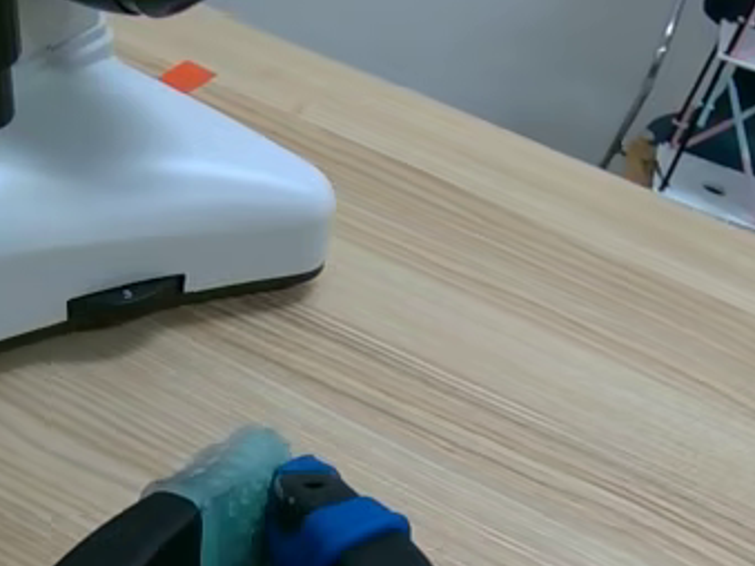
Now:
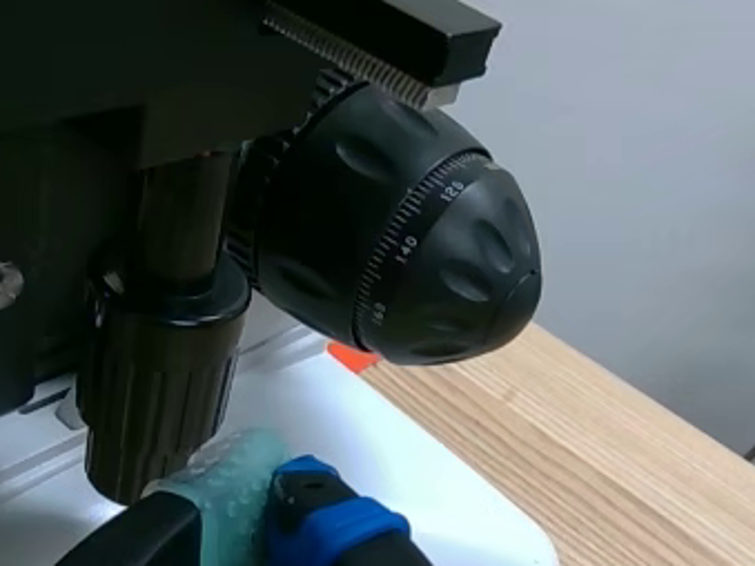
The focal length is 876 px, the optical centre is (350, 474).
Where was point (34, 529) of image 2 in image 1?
out of view
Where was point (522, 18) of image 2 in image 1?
out of view
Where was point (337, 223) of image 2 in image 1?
out of view
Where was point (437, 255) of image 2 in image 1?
out of view
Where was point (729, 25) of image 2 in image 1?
out of view
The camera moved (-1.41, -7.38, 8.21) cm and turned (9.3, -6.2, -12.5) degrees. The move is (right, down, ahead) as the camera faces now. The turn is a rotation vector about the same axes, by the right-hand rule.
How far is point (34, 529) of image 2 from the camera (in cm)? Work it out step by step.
Match in image 1: out of view, so can't triangulate
Depth ≈ 18.5 cm
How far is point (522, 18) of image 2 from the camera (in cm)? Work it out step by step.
Match in image 1: out of view, so can't triangulate
Depth ≈ 101.5 cm
